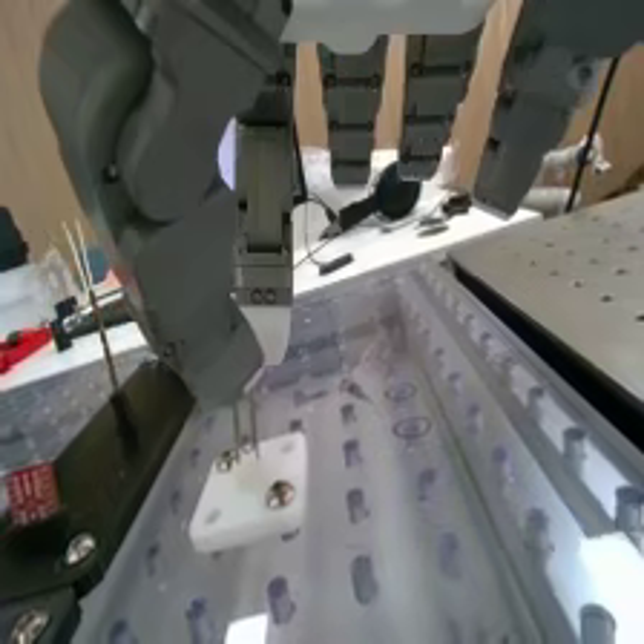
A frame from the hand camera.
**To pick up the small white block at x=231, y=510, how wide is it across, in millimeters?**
roughly 28 mm

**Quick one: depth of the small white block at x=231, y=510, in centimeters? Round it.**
roughly 14 cm

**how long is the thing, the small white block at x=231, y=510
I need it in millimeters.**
roughly 41 mm

